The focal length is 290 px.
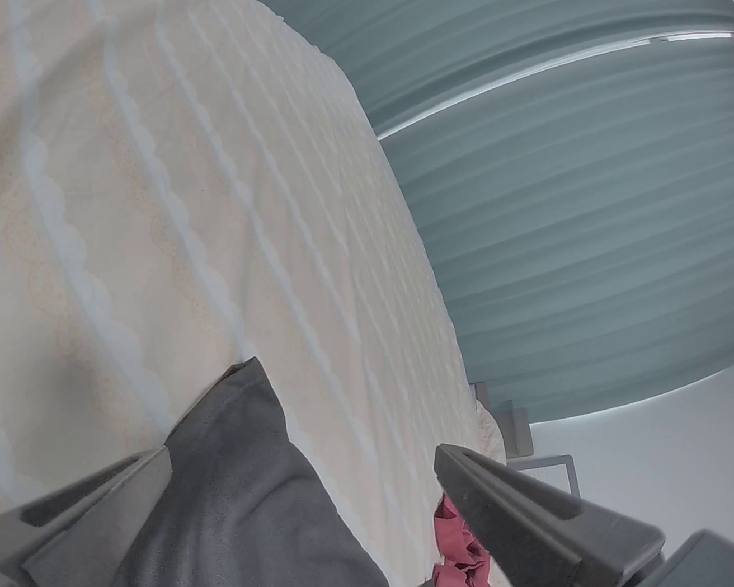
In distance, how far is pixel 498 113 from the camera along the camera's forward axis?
111.1 centimetres

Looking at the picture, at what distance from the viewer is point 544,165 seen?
1.148 m

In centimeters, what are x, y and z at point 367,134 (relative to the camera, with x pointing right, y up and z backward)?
(1.7, 48.2, -83.1)

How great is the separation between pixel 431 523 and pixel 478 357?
125.1 cm

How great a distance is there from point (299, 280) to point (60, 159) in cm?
21.0

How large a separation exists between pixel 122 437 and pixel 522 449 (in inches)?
73.61

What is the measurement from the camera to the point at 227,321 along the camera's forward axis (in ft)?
0.574

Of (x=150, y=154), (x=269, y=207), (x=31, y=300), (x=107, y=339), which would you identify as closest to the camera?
(x=31, y=300)

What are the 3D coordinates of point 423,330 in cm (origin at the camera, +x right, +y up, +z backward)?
(13.5, -8.5, -68.9)

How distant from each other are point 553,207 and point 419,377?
1121mm

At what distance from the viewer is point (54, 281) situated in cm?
8.1

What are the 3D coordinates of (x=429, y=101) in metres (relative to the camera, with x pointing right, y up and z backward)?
(0.300, 0.820, -1.142)

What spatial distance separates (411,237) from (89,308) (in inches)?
33.53

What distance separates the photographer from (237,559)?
0.118 m

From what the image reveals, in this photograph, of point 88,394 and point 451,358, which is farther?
point 451,358

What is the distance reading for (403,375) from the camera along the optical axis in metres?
0.470

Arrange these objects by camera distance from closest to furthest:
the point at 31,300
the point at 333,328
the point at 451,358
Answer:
1. the point at 31,300
2. the point at 333,328
3. the point at 451,358

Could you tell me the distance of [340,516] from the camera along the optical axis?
22.3 centimetres

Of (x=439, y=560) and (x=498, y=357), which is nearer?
(x=439, y=560)

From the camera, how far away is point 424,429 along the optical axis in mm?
509

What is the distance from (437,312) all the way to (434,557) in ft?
2.173

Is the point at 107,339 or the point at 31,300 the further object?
the point at 107,339

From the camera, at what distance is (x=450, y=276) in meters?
1.448
